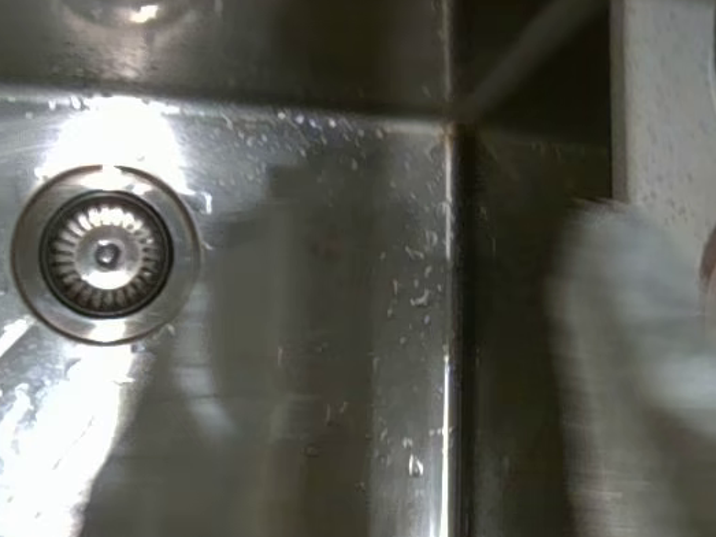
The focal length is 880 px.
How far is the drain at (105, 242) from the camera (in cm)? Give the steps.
Physical size ≈ 11.8 cm
Opposite edges: (105, 167), (105, 343)
Size in the image = 343 - 167 = 176 px
Distance = focal length * physical size / size in the image = 880 * 11.8 / 176 = 59.0 cm
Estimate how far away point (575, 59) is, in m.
0.46
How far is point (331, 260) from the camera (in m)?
0.61
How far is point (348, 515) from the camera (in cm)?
58.1
